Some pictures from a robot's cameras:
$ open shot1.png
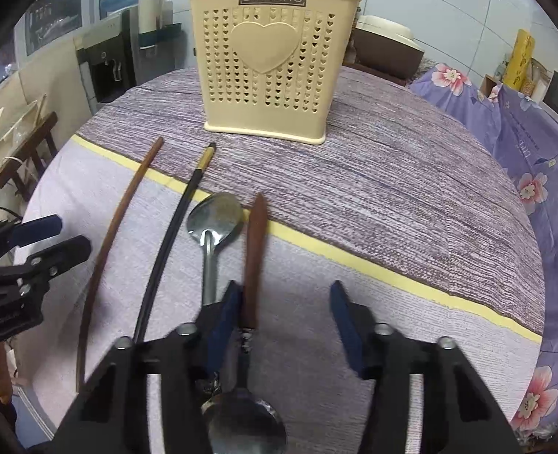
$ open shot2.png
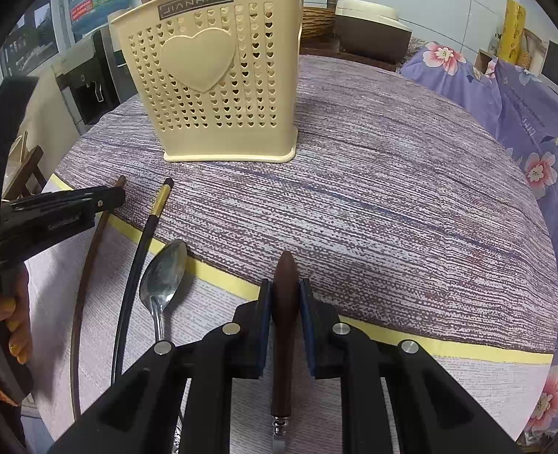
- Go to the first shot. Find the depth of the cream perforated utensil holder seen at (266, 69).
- 160 mm
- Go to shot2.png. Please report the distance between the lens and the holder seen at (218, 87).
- 136 mm
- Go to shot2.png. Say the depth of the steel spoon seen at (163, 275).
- 121 mm
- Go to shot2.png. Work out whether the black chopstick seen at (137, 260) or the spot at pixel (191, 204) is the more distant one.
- the spot at pixel (191, 204)
